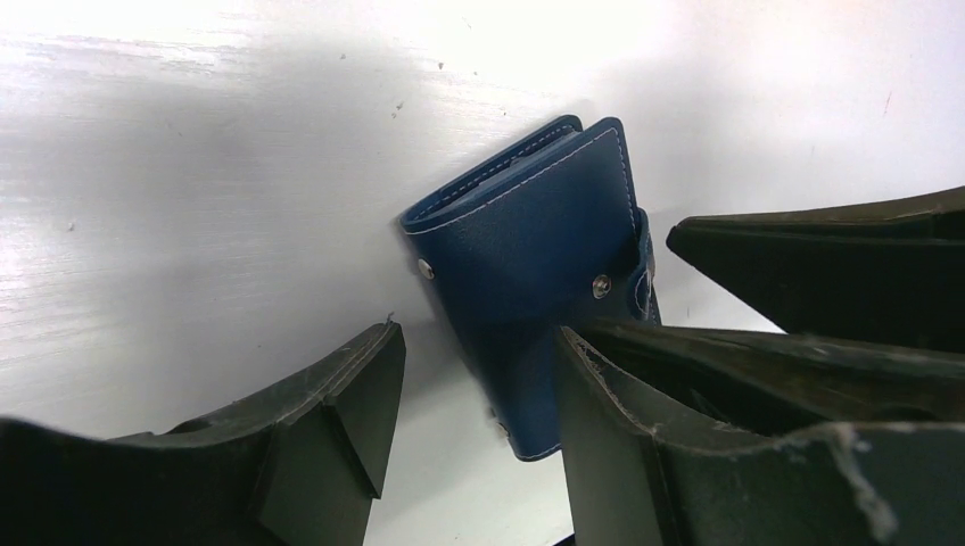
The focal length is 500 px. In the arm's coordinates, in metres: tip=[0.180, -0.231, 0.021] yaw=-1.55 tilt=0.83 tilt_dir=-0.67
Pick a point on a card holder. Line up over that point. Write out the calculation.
Card holder: pixel (527, 233)
Spot straight below the gripper: (464, 327)
Offset right in the picture ≈ 0.020 m
Offset up in the picture ≈ 0.028 m
Picture right, in the arm's axes = (cos(yaw), sin(yaw)) = (cos(-1.55), sin(-1.55)) = (0.021, -1.000)
Picture up, in the arm's axes = (-sin(yaw), cos(yaw)) = (1.000, 0.021)
Move = offset right · picture right + offset up · picture up = 0.020 · (0.021, -1.000) + 0.028 · (1.000, 0.021) = (0.028, -0.019) m
Goal = tip + move = (0.180, -0.231) + (0.028, -0.019) = (0.208, -0.250) m
Length of the move = √(0.028² + (-0.019)²) = 0.034 m
Lined up before the move (within 0.02 m)? 0.034 ≥ 0.02, so no
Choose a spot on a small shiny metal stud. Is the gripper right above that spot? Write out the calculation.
Small shiny metal stud: pixel (601, 283)
Spot straight below the gripper: (464, 327)
Offset right in the picture ≈ 0.050 m
Offset up in the picture ≈ 0.008 m
Picture right, in the arm's axes = (cos(yaw), sin(yaw)) = (cos(-1.55), sin(-1.55)) = (0.021, -1.000)
Picture up, in the arm's axes = (-sin(yaw), cos(yaw)) = (1.000, 0.021)
Move = offset right · picture right + offset up · picture up = 0.050 · (0.021, -1.000) + 0.008 · (1.000, 0.021) = (0.009, -0.050) m
Goal = tip + move = (0.180, -0.231) + (0.009, -0.050) = (0.189, -0.281) m
Length of the move = √(0.009² + (-0.050)²) = 0.051 m
Lined up (within 0.02 m)? 0.051 ≥ 0.02, so no
